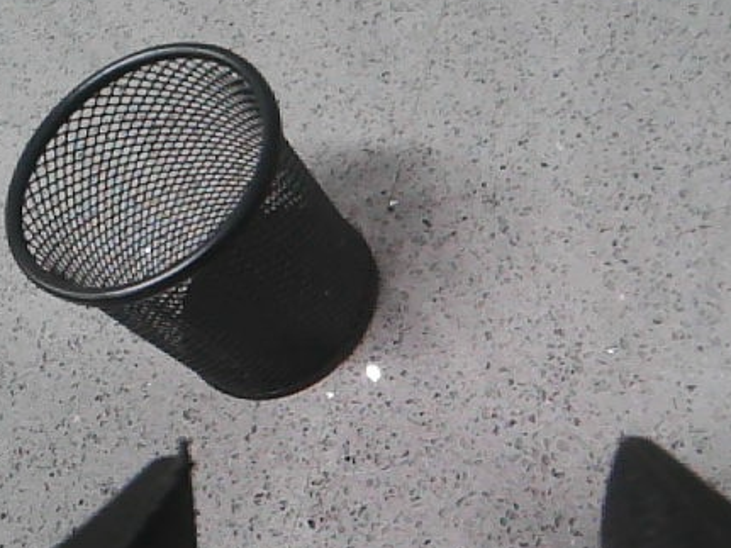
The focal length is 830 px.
Out of pixel x=231, y=489 and pixel x=285, y=53, the one further from the camera is pixel x=285, y=53.
Pixel x=129, y=324 appears at a camera distance of 25.4cm.
The z-distance from the camera to pixel x=506, y=447 is 26.8cm.
Relative to the camera, pixel x=528, y=109 sits at a depth of 32.7cm.
Of pixel x=156, y=377 and pixel x=2, y=112, the lower depth value goes to pixel x=156, y=377.
